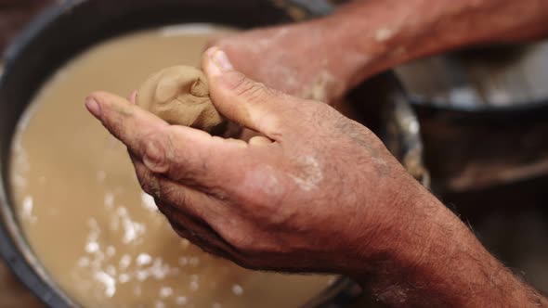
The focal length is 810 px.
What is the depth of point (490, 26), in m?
0.537
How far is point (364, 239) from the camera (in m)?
0.383
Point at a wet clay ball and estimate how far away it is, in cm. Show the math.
Position in the image: (181, 98)
Endpoints: (145, 81), (227, 123)
Size in pixels = sqrt((227 - 145)^2 + (123 - 81)^2) = 92 px
Physical size ≈ 4.6 cm
Distance from the camera = focal length * physical size / size in pixels = 810 * 4.6 / 92 = 40.5 cm
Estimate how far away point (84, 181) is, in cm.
51.6
